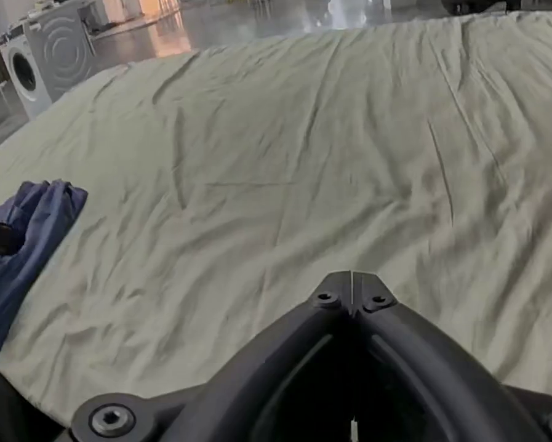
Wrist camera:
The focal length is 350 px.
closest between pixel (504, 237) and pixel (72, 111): pixel (504, 237)
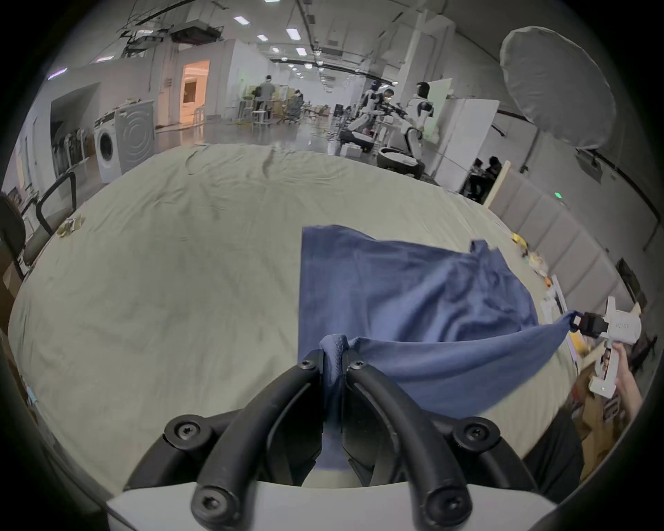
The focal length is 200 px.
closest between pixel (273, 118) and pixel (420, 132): pixel (420, 132)
